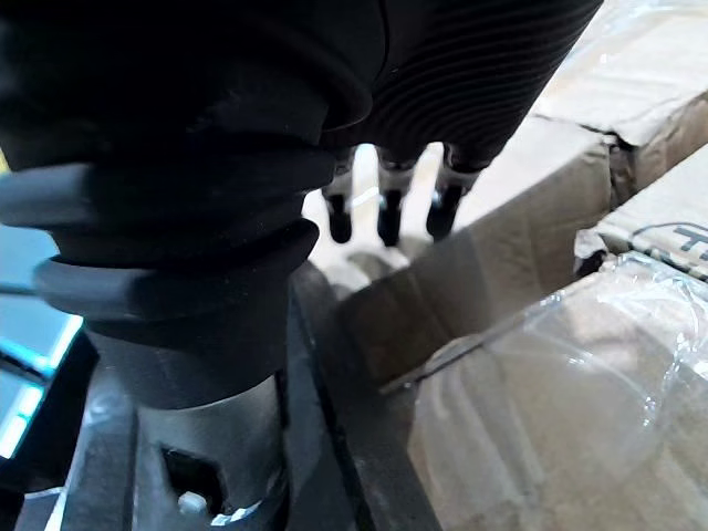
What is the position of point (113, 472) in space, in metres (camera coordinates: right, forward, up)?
(-0.045, 0.065, -0.038)

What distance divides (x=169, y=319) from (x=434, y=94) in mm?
66

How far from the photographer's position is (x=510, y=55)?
61 mm

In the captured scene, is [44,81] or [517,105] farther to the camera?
[517,105]

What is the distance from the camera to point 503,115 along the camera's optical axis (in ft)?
0.254

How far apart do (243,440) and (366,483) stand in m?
0.028

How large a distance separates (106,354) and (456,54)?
0.264 ft

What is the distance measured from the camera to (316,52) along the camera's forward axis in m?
0.046

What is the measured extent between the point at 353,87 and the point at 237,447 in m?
0.070

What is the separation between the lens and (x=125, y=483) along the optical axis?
2.55 inches

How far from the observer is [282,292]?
65 mm

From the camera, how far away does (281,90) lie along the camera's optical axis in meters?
0.048

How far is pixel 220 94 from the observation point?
0.142 ft

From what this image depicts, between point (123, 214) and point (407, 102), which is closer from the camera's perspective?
point (123, 214)

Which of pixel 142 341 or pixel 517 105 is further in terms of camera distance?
pixel 517 105

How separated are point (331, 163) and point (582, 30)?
0.176ft

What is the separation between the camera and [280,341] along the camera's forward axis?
7.0 centimetres

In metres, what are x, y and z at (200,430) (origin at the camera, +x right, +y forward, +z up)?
(-0.028, 0.065, -0.029)

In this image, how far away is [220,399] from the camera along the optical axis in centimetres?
6.4

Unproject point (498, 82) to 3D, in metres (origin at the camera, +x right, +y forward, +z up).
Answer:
(0.030, 0.067, 0.039)

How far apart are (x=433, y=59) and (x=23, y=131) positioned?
6.3 cm
